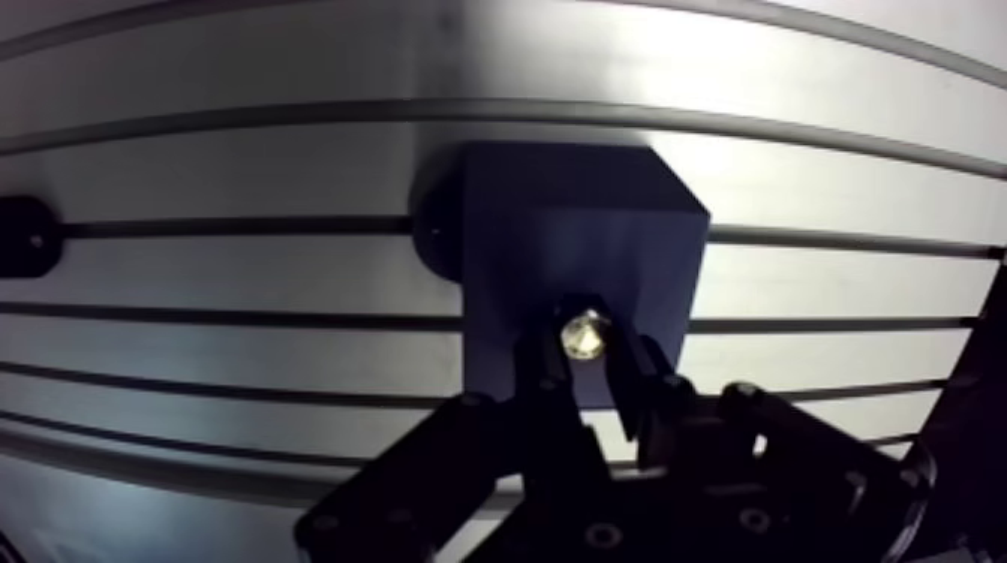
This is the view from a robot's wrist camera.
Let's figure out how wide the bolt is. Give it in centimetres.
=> 1.2 centimetres
